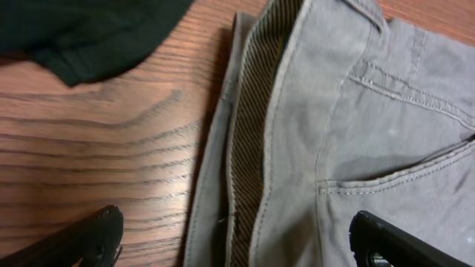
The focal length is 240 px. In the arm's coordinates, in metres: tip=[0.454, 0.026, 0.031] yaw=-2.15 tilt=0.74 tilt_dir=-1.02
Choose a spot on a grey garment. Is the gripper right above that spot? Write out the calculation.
Grey garment: pixel (205, 254)
Going straight down, the gripper lands at: (211, 209)
Offset right in the image ~ -0.003 m
Offset up in the image ~ -0.023 m
Image right, in the arm's axes = (cos(yaw), sin(yaw)) = (cos(-2.15), sin(-2.15)) = (-0.547, -0.837)
Image up, in the arm's axes = (-sin(yaw), cos(yaw)) = (0.837, -0.547)
Move = offset right * image right + offset up * image up = -0.003 * (-0.547, -0.837) + (-0.023) * (0.837, -0.547) = (-0.018, 0.015) m
New position = tip + move = (0.454, 0.026) + (-0.018, 0.015) = (0.436, 0.041) m
Distance to move = sqrt((-0.018)**2 + 0.015**2) = 0.023 m
Lined up (within 0.02 m)? 0.023 >= 0.02, so no
